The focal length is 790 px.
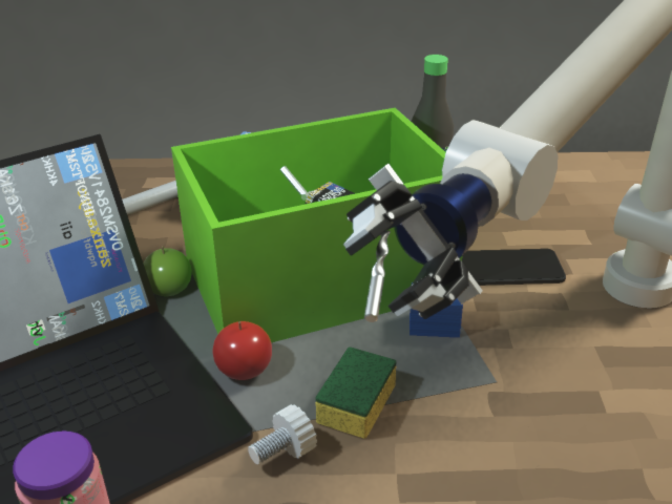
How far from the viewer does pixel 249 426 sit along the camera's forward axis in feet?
2.58

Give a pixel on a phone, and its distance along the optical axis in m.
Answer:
(513, 267), 1.020 m

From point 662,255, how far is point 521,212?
0.37m

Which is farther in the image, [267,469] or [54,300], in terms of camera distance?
[54,300]

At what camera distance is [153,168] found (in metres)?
1.27

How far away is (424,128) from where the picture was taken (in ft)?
3.46

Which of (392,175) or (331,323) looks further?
(331,323)

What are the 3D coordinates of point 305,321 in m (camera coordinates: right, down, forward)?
(-0.036, 0.081, 0.914)

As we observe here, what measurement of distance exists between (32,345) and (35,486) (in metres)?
0.32

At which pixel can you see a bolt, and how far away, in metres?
(286, 436), 0.754 metres

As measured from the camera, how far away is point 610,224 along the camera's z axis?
1.12 m

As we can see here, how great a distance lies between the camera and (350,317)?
0.94 metres

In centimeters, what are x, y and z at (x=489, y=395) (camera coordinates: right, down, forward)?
(16.4, 15.3, 83.9)

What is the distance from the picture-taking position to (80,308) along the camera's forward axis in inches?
35.36

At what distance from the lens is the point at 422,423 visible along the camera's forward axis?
0.81 m

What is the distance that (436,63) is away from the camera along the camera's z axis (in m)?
1.01

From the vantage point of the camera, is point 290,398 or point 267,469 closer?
point 267,469

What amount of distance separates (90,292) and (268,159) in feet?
0.90

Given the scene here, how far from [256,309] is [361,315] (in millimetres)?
137

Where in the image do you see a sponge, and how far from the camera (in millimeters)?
(356, 392), 791 millimeters

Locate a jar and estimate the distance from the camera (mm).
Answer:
(59,471), 593 mm
